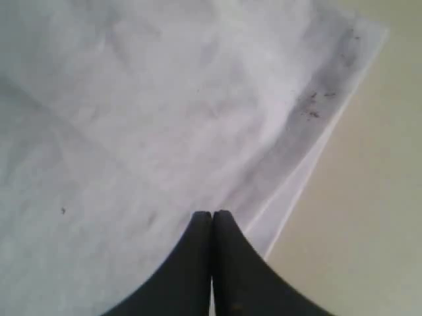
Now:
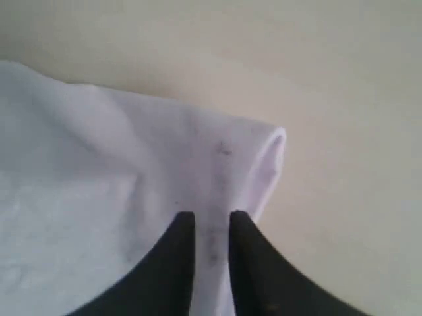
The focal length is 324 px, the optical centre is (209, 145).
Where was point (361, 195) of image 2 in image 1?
[368, 97]
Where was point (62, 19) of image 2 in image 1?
out of view
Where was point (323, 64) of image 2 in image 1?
out of view
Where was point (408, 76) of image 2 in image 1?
[418, 9]
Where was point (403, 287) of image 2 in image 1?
[390, 173]
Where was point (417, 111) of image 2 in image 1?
[420, 37]
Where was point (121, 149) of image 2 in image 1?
[163, 29]
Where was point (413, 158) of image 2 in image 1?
[412, 73]
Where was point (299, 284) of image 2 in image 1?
on the gripper
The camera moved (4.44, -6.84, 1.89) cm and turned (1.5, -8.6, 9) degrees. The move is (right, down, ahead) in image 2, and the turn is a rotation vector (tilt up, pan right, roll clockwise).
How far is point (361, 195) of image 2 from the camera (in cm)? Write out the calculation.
Same point in image 1: (368, 97)
Lens distortion: small
With the camera's turn undone = (368, 97) rotated by (-1.5, 8.6, -9) degrees = (422, 71)
Shift in y = 71 - 195 = -124 px
Pixels from centre = 71 - 145 = -74 px
Depth = (focal length * move down - pixels from centre * move ahead) / shift = (324 * (-6.84) - (-74) * 1.89) / (-124) = (-2216.16 - (-139.86)) / (-124) = -2076.3 / (-124) = 16.7 cm
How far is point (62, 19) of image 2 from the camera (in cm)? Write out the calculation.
Same point in image 1: out of view, so can't triangulate
Depth: about 21.5 cm
